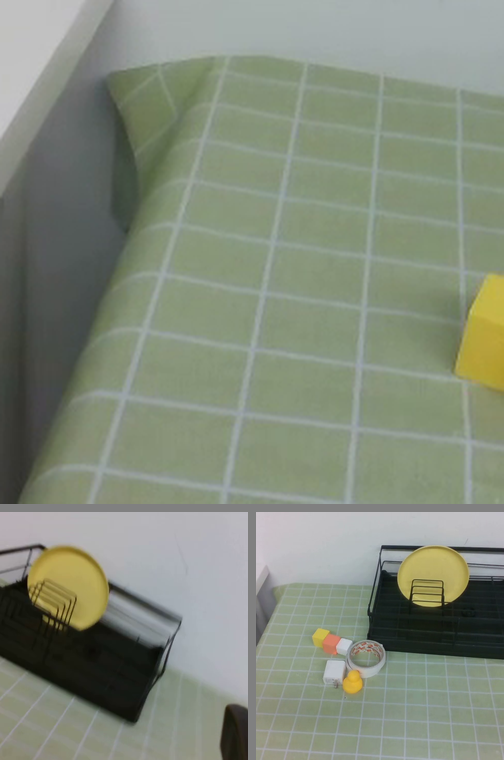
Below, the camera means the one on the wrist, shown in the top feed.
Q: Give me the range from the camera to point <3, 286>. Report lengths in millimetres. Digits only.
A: 911
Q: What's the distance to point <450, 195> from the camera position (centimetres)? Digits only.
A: 66.4
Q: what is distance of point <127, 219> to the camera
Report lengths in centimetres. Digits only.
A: 86.4
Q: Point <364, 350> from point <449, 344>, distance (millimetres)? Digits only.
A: 41
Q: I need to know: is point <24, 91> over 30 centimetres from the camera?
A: yes
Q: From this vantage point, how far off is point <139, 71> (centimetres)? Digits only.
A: 80.4
